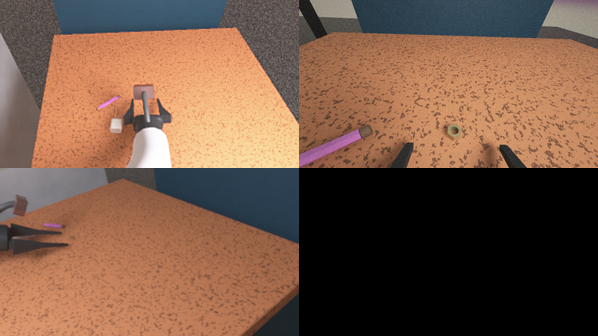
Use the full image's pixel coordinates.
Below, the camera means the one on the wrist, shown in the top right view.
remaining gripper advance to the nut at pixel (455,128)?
Approx. 0.8 in.
